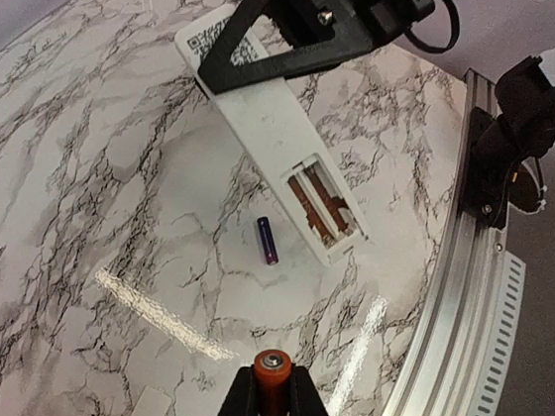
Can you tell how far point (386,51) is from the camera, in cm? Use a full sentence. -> Point (386,51) lies at roughly 47.1 centimeters from the camera.
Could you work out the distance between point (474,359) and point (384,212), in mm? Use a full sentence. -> Measured in 3D, the distance from point (474,359) to point (384,212) is 179 millimeters.
